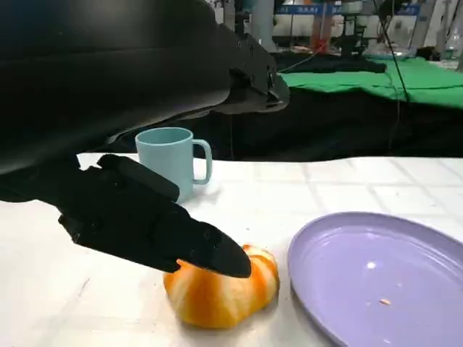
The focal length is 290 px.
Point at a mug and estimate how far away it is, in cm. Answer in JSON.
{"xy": [164, 148], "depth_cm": 36.6}
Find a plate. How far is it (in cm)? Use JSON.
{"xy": [377, 278], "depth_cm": 28.4}
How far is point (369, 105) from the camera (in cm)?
76.3
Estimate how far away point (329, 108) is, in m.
0.77
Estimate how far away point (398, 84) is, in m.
0.78
